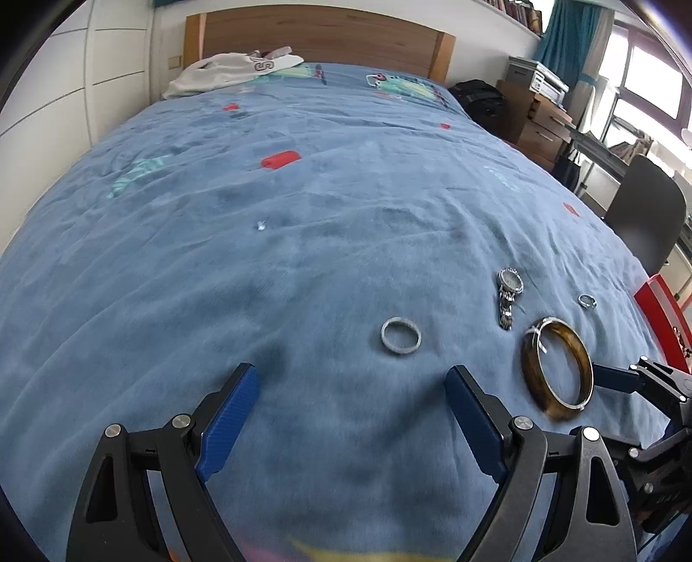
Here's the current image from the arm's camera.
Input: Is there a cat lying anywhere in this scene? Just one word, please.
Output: No
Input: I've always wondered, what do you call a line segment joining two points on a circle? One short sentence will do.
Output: It is called a chord.
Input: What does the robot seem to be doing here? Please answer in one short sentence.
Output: It seems to be handling or sorting small pieces of jewellery.
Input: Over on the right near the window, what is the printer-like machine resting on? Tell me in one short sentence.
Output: It is resting on a wooden cabinet with drawers.
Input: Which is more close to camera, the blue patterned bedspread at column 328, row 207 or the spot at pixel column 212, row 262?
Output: the spot at pixel column 212, row 262
